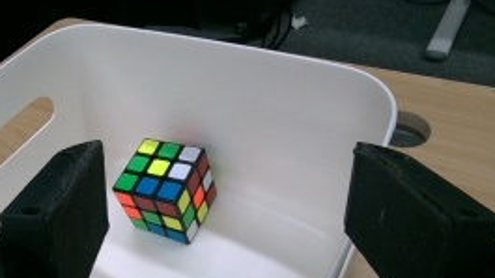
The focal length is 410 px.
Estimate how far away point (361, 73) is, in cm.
21.4
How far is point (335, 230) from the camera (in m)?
0.30
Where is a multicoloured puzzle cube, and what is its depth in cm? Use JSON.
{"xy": [165, 187], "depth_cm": 29.6}
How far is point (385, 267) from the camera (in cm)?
8.5
